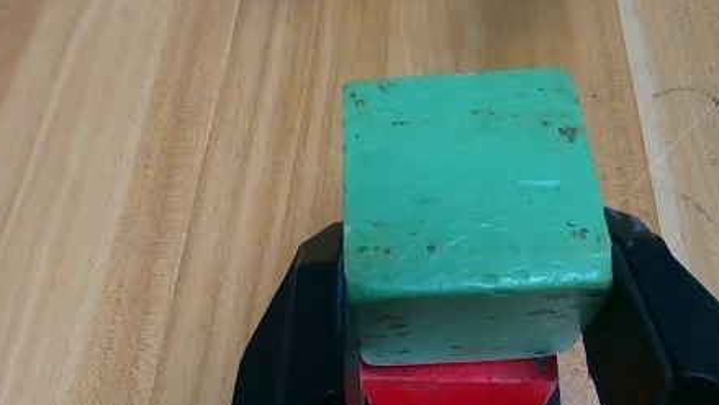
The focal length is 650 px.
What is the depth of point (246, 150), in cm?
20.9
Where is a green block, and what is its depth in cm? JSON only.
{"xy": [477, 240], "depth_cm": 9.4}
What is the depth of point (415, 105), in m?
0.107
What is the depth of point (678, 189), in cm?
18.8
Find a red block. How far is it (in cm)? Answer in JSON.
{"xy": [510, 391], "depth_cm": 13.2}
